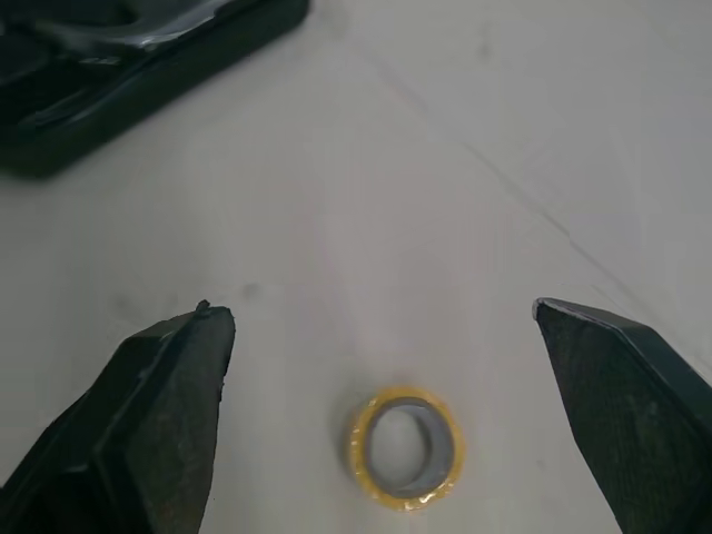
### How far does the camera sit from the yellow tape roll at pixel 403,446?
(a) 545 millimetres
(b) 178 millimetres
(c) 311 millimetres
(b) 178 millimetres

### Which is farther out, pixel 314,290 or pixel 213,330?
(a) pixel 213,330
(b) pixel 314,290
(b) pixel 314,290

### What's farther from the viewpoint: pixel 663,394 or pixel 114,108?
(a) pixel 114,108
(b) pixel 663,394
(a) pixel 114,108

### Let me know whether pixel 111,26 is farther from the camera than 300 millimetres.
(a) No
(b) Yes
(a) No

### Camera-to-pixel 121,129 range?
(a) 209 millimetres
(b) 97 millimetres
(c) 21 millimetres
(d) 45 millimetres
(a) 209 millimetres

### I'd like the distance from the camera to pixel 244,22.
(a) 59 millimetres
(b) 117 millimetres
(c) 236 millimetres
(d) 29 millimetres
(c) 236 millimetres

### Tell me how far it is between the yellow tape roll at pixel 403,446 and pixel 213,330.
(a) 120 millimetres
(b) 232 millimetres
(c) 449 millimetres
(a) 120 millimetres

